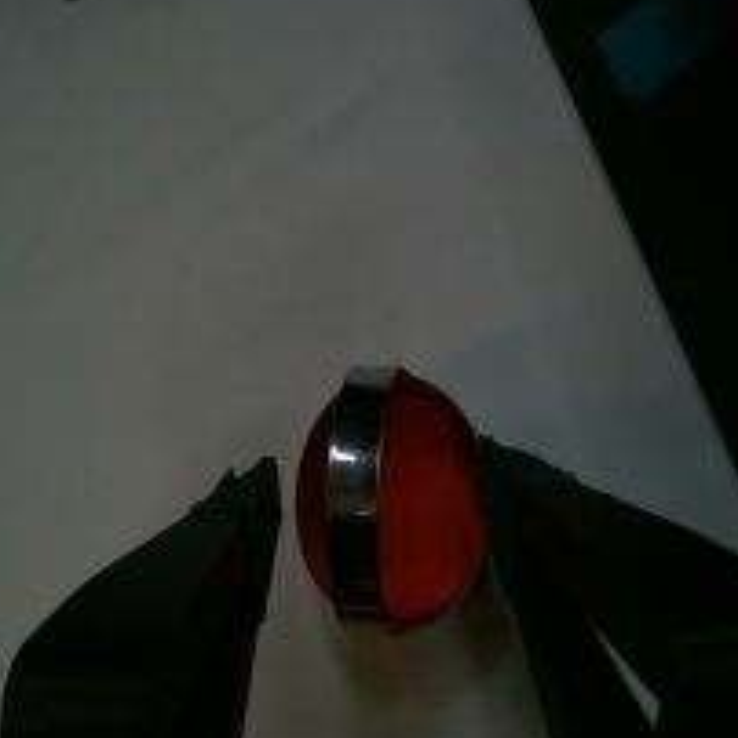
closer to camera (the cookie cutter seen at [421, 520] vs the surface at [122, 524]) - The cookie cutter seen at [421, 520]
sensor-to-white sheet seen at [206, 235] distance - 22.4 centimetres
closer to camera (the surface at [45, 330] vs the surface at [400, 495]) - The surface at [400, 495]
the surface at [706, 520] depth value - 16.0 centimetres
